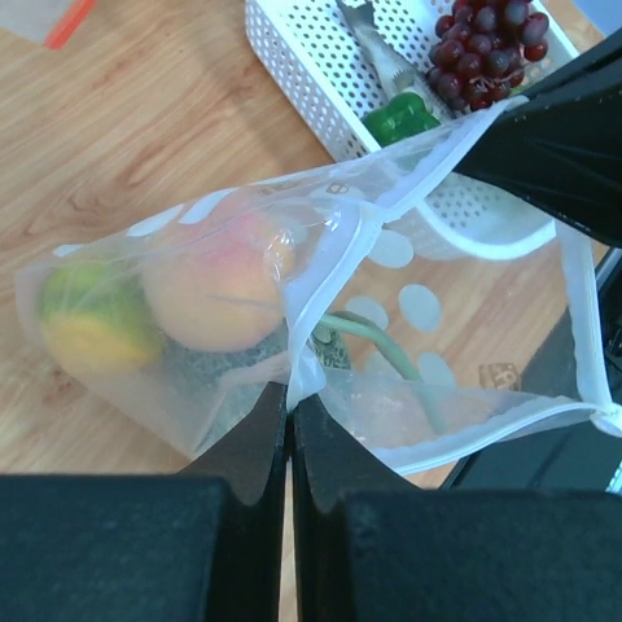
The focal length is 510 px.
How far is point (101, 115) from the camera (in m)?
0.412
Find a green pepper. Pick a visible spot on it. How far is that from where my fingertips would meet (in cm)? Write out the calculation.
Where the fingertips would meet: pixel (289, 384), depth ≈ 14.9 cm
Green pepper: pixel (404, 117), depth ≈ 37.0 cm
Forward = object depth − fingertip depth = 37.0 − 14.9 = 22.1 cm
Right of the fingertips ≈ 8.3 cm
Down from the fingertips ≈ -16.6 cm
Straight-line distance = √(forward² + right² + down²) = √(22.1² + 8.3² + (-16.6)²) = 28.9 cm
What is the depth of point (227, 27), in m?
0.462
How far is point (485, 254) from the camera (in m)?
0.375
